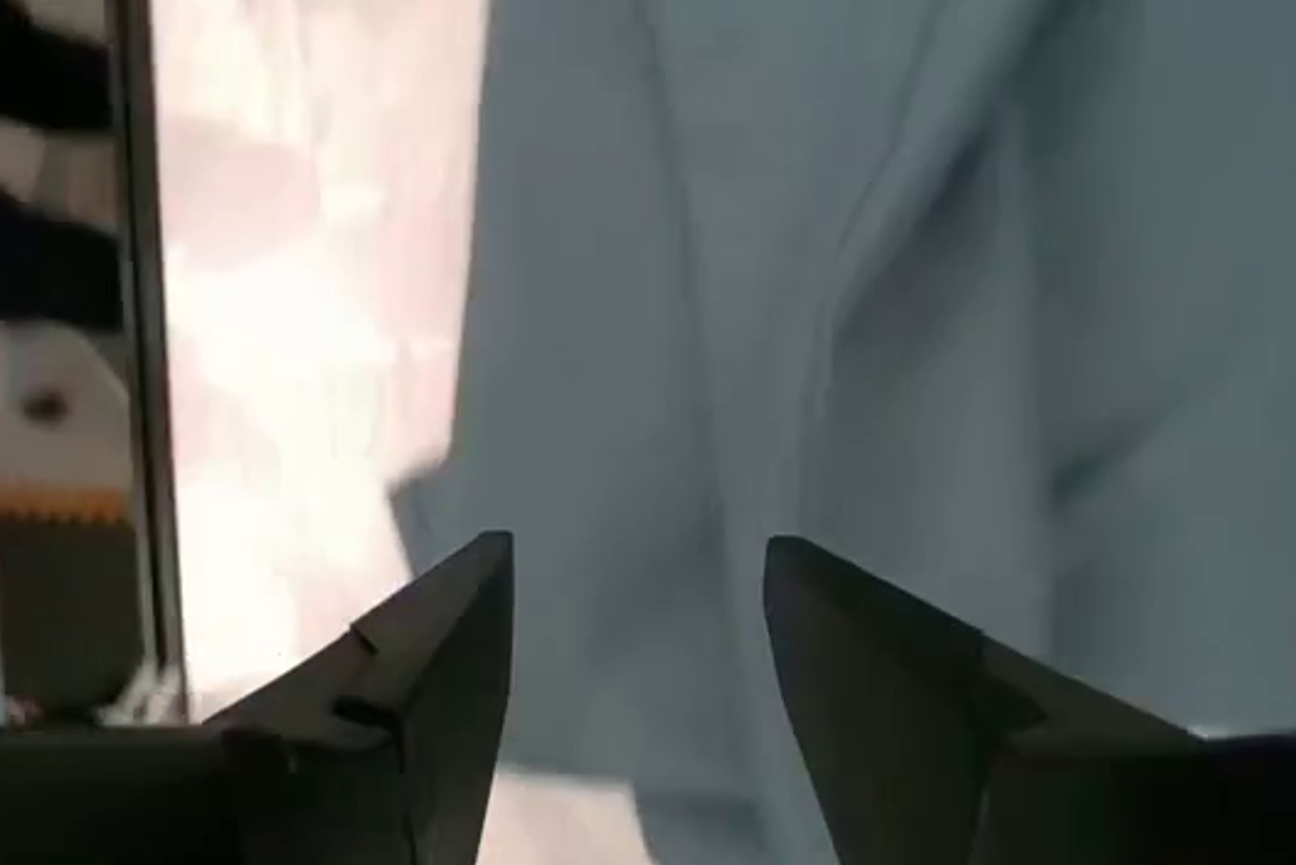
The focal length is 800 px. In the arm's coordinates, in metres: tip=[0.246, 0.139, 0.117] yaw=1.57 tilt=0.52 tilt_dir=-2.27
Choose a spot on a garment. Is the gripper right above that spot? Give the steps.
Garment: pixel (905, 314)
Spot straight below the gripper: (768, 494)
Error right in the picture ≈ 0.031 m
Error up in the picture ≈ 0.044 m
Picture right, in the arm's axes = (cos(yaw), sin(yaw)) = (cos(1.57), sin(1.57)) = (0.001, 1.000)
Picture up, in the arm's axes = (-sin(yaw), cos(yaw)) = (-1.000, 0.001)
Move = error right × picture right + error up × picture up = 0.031 × (0.001, 1.000) + 0.044 × (-1.000, 0.001) = (-0.044, 0.031) m
Target = tip + move = (0.246, 0.139) + (-0.044, 0.031) = (0.202, 0.170) m
Distance to move = √((-0.044)² + 0.031²) = 0.054 m
Lined up (within 0.02 m)? 0.054 ≥ 0.02, so no
